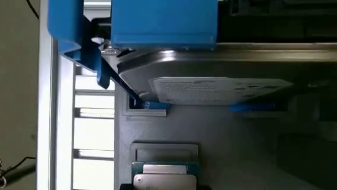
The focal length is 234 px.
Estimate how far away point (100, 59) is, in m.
0.080
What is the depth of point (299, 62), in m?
0.064
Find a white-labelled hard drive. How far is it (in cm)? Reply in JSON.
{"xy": [218, 80], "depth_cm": 9.2}
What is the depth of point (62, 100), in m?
0.225
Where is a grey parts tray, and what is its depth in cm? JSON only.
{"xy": [253, 157], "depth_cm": 20.3}
